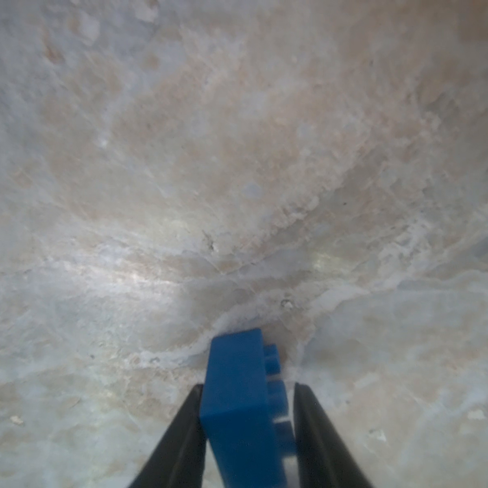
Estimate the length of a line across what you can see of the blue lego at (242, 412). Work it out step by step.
True size ~ 2.5 cm
Opposite edges: (200, 420), (287, 404)
Size in the image = sqrt((287 - 200)**2 + (420 - 404)**2) = 88 px
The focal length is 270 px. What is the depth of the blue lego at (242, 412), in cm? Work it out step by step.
Distance from the camera = focal length * true size / size in the image = 270 * 2.5 / 88 = 7.7 cm
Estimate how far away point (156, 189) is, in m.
0.09
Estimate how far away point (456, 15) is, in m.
0.07
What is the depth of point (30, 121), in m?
0.08
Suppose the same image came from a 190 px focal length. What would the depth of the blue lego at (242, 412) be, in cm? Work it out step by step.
Distance from the camera = focal length * true size / size in the image = 190 * 2.5 / 88 = 5.4 cm
